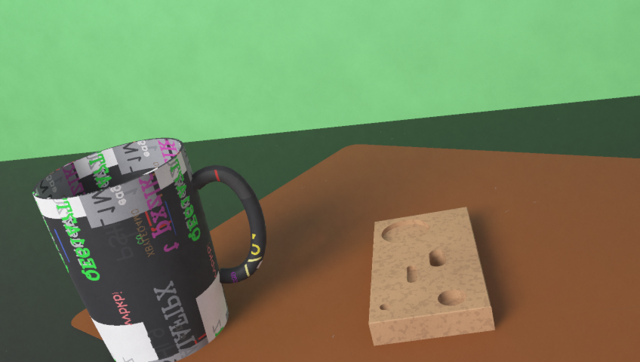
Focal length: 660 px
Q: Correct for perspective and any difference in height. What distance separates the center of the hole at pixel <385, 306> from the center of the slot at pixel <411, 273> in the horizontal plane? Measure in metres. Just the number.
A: 0.035
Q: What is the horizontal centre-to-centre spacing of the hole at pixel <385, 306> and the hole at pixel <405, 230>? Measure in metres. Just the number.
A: 0.090
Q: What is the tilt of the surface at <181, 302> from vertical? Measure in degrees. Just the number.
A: 4
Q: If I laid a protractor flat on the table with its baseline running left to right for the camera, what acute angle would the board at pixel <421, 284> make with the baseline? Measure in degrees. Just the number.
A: 84
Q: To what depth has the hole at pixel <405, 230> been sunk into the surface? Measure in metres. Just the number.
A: 0.004
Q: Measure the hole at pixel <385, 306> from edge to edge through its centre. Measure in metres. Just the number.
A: 0.007
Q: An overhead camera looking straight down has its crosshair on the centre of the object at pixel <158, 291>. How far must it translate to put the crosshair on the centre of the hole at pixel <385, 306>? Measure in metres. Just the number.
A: 0.149
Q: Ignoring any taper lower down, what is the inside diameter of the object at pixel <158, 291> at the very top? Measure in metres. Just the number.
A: 0.086
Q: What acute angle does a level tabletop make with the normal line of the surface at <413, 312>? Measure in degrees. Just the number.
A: 89
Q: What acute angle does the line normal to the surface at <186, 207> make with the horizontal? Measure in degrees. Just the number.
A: 1
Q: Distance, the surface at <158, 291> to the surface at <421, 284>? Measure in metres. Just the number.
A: 0.151
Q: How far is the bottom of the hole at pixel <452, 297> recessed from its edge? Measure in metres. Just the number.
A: 0.006
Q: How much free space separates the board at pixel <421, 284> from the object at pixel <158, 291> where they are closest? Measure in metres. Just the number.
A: 0.068
